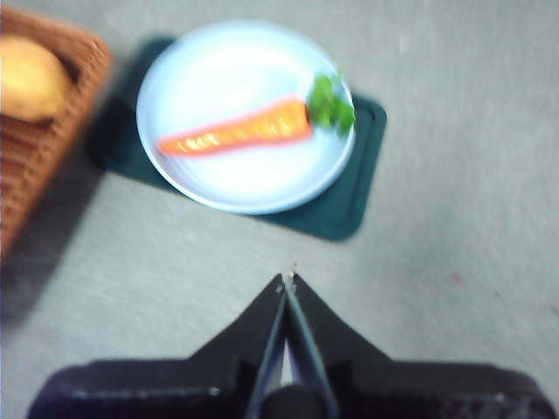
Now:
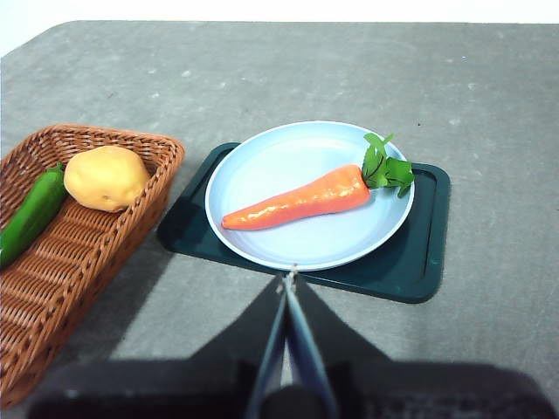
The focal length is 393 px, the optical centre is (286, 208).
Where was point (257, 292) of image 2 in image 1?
[194, 222]
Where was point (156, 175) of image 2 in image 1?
[80, 87]
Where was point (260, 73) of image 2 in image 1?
out of view
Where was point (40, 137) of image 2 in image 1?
out of view
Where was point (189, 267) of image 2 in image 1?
[122, 189]
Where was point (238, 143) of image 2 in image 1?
[172, 39]
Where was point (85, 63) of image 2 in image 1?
out of view
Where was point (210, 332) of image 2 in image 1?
[148, 259]
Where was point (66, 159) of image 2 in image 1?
out of view
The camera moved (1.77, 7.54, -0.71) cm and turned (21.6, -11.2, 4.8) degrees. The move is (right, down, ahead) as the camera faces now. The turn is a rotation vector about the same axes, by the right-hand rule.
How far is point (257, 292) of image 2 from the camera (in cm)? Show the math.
Same point in image 1: (194, 222)
Lens distortion: small
Corrected for the turn = (194, 222) rotated by (-21.6, 11.2, -4.8) degrees = (277, 383)
Shift in y = 383 - 292 = 91 px
Pixels from centre = 383 - 208 = 175 px
Depth = (focal length * move down - pixels from centre * move ahead) / shift = (393 * 7.54 - 175 * (-0.71)) / 91 = (2963.22 - (-124.25)) / 91 = 3087.47 / 91 = 33.9 cm
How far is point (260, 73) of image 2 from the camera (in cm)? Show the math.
Same point in image 1: out of view, so can't triangulate
Depth ≈ 60.6 cm
